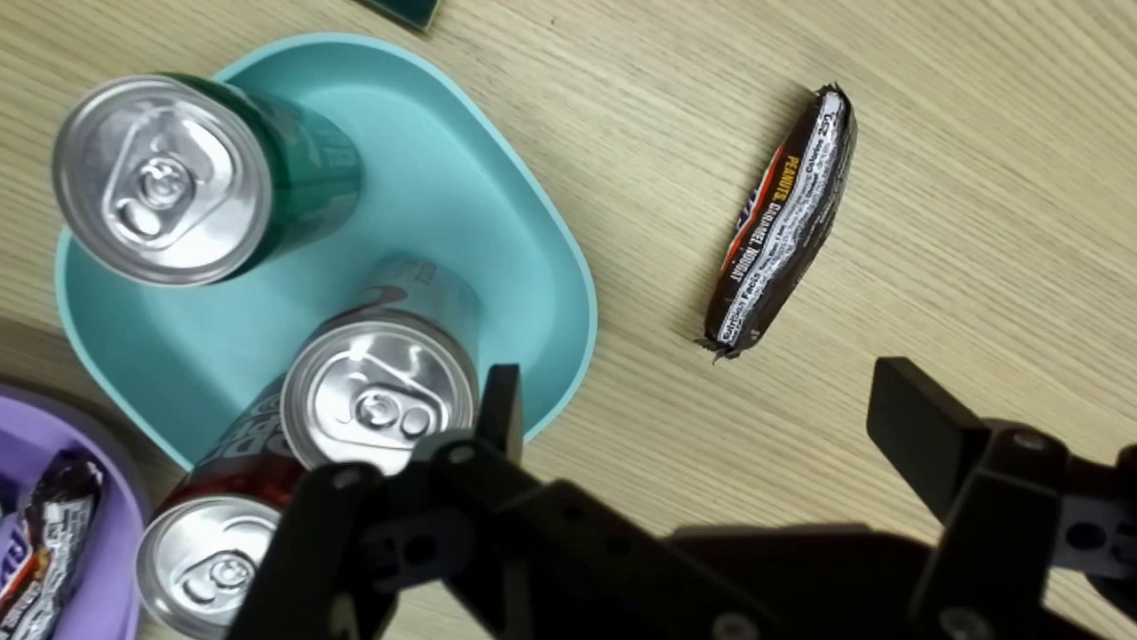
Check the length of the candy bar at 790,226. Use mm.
Looks like 114 millimetres.

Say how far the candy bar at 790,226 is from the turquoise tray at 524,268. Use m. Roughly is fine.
My estimate is 0.11 metres.

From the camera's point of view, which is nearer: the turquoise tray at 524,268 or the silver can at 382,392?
The silver can sits closer.

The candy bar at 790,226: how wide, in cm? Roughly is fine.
About 4 centimetres, judging by the image.

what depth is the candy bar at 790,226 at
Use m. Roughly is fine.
Estimated at 0.27 metres.

